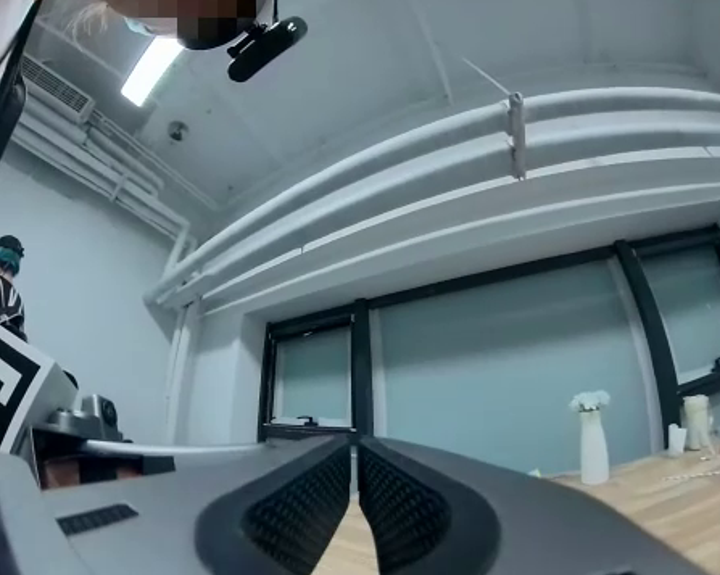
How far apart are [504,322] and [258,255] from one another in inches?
59.11

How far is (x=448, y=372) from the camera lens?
1.236 metres

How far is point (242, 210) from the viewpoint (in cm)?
231.7

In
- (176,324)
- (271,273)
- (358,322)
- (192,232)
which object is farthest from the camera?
(192,232)

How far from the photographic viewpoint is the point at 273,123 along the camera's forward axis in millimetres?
1884

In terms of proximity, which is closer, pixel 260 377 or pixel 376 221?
pixel 376 221

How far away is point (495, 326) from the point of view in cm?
122.9

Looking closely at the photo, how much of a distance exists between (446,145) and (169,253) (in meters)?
2.728

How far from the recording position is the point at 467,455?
0.993 metres

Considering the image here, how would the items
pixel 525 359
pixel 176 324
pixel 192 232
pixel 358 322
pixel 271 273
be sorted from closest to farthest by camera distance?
1. pixel 525 359
2. pixel 358 322
3. pixel 271 273
4. pixel 176 324
5. pixel 192 232

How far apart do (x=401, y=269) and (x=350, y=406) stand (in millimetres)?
891

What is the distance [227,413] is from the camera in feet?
4.652

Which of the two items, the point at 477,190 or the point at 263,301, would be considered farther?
the point at 263,301

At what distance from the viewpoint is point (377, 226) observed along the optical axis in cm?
134.8

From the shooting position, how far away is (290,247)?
1.399 meters

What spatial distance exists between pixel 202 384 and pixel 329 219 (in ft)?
5.504

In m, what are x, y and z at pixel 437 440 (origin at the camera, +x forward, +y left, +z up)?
(1.096, -0.416, -0.803)

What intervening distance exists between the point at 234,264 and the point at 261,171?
127.5 cm

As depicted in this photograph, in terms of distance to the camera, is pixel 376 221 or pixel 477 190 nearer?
pixel 477 190

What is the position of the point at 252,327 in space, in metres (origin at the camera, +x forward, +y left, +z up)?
(1.817, 0.862, -0.308)

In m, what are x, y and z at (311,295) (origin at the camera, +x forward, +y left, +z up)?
(1.565, 0.315, -0.050)

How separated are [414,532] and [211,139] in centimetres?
278.2

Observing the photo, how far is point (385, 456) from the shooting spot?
0.081 metres
